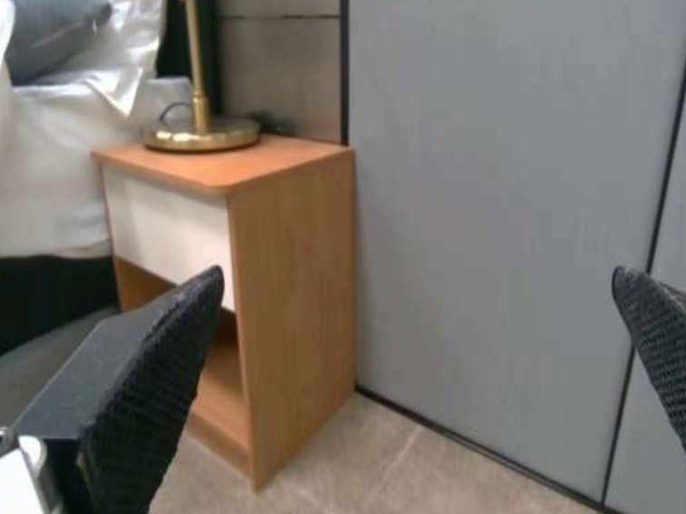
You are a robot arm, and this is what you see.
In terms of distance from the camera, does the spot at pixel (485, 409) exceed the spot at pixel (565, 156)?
yep
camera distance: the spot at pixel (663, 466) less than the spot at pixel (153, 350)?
nope
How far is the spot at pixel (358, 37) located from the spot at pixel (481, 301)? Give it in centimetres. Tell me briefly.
About 43.4 cm apart.
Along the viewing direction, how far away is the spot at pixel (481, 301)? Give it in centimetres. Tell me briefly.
About 79.4 cm.
